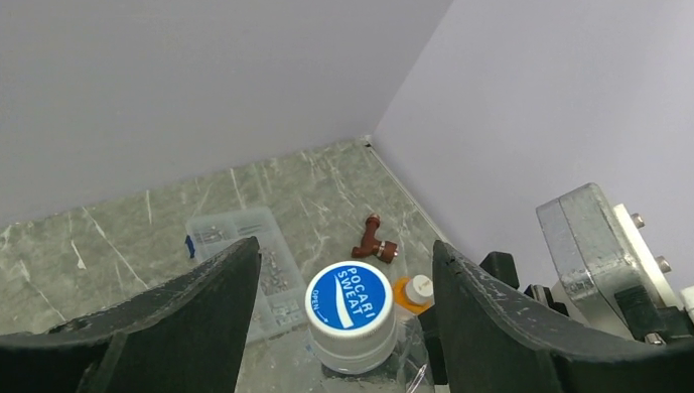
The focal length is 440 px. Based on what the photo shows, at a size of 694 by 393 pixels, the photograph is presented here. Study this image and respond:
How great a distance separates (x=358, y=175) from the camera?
926 millimetres

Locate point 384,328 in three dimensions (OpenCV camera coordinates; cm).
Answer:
(1.2, 4.2, 13.9)

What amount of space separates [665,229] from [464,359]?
2.404ft

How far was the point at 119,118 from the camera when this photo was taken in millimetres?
568

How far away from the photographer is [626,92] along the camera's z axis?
0.65 meters

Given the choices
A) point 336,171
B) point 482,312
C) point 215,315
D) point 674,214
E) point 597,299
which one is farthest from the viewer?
point 336,171

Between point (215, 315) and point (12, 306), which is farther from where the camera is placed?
point (12, 306)

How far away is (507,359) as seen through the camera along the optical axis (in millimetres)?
69

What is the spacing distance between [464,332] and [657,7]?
713mm

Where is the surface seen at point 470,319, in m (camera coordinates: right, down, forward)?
(0.027, 0.027, 0.093)

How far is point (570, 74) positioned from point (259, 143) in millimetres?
545

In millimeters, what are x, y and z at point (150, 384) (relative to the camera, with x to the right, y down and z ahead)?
(-33, 32, 74)

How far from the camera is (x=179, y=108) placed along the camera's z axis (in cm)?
61.7

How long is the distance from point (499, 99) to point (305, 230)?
429 millimetres

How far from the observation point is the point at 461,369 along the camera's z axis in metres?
0.10

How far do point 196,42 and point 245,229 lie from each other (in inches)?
11.03

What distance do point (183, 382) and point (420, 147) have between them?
0.90m

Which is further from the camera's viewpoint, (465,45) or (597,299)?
(465,45)

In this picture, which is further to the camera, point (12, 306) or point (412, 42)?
point (412, 42)

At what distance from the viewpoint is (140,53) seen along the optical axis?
1.686 feet

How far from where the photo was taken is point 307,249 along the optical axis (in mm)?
752

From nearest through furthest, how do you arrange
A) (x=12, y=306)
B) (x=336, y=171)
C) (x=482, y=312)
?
(x=482, y=312)
(x=12, y=306)
(x=336, y=171)

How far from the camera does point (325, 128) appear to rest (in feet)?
2.93
